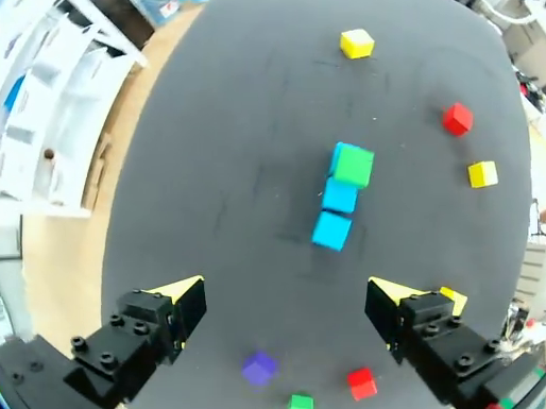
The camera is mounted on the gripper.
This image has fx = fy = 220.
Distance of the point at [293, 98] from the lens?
~25.5 centimetres.
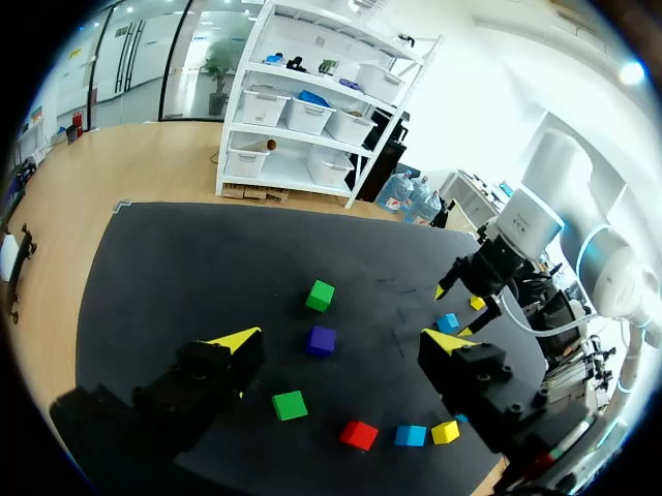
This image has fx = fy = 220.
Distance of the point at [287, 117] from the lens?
~125.5 centimetres.
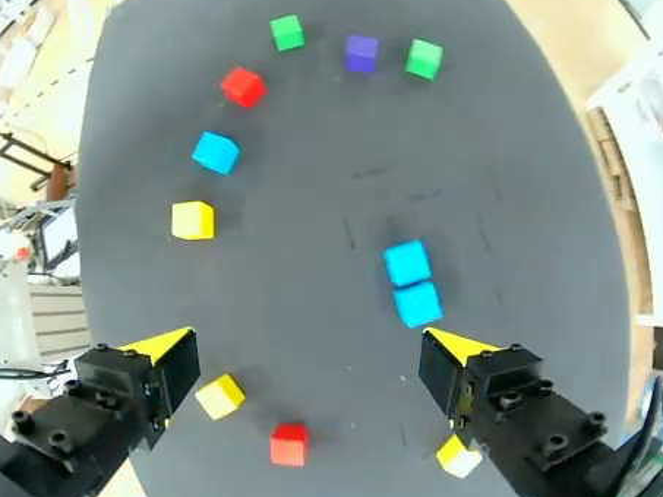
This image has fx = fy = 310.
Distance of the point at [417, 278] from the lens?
~25.5 centimetres.
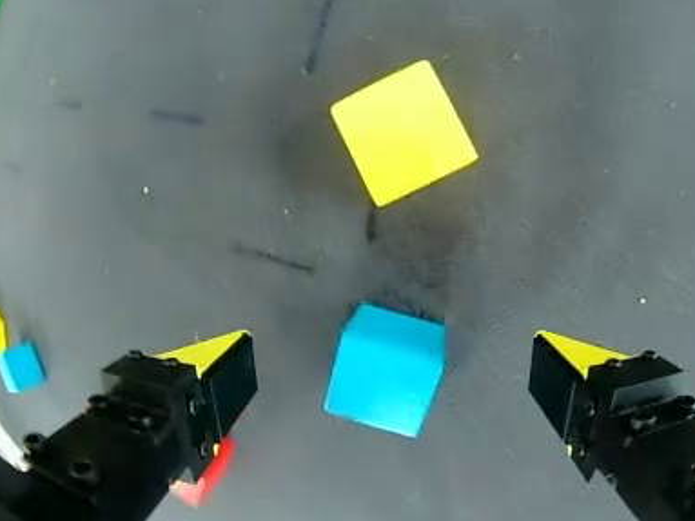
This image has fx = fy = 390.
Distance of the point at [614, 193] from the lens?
~10.9 centimetres.
